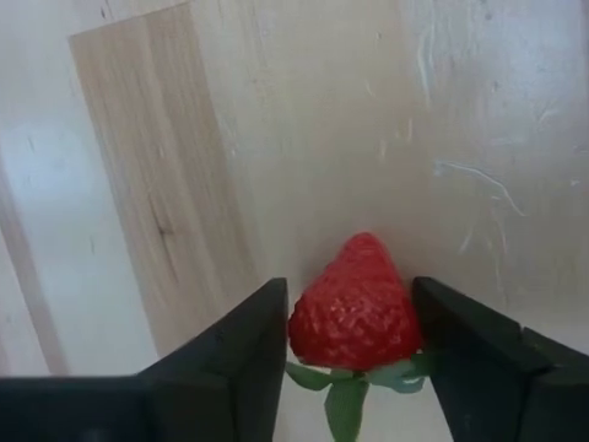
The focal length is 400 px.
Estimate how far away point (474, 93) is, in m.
0.10
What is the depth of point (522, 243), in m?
0.10
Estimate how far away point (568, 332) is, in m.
0.11
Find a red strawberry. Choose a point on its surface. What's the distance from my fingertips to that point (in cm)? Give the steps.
Where the fingertips would meet: at (352, 291), depth ~ 10.9 cm
Red strawberry: at (352, 323), depth ~ 8.7 cm
Ahead = object depth - fingertip depth = 8.7 - 10.9 = -2.2 cm
Right of the fingertips ~ -0.2 cm
Down from the fingertips ~ 0.3 cm
Distance = sqrt(ahead**2 + right**2 + down**2) = sqrt((-2.2)**2 + (-0.2)**2 + 0.3**2) = 2.2 cm
